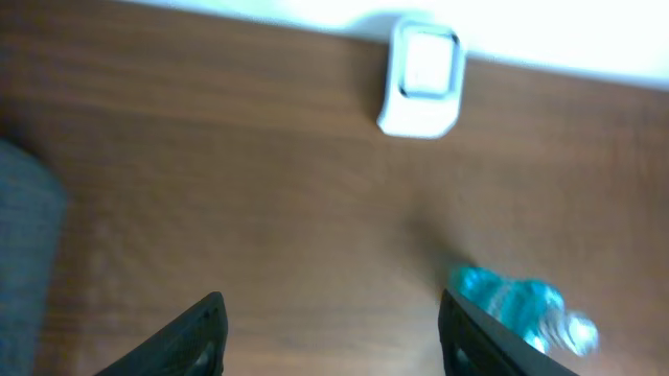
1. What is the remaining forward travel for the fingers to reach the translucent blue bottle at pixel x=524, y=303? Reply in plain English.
The approach-axis offset between the TCP and the translucent blue bottle at pixel x=524, y=303 is 0.185 m.
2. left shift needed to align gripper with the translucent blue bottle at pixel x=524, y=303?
no
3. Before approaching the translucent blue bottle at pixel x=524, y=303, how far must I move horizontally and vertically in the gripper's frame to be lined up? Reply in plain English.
To center the translucent blue bottle at pixel x=524, y=303 on the tool axis, the gripper moves 0.192 m right and 0.182 m down.
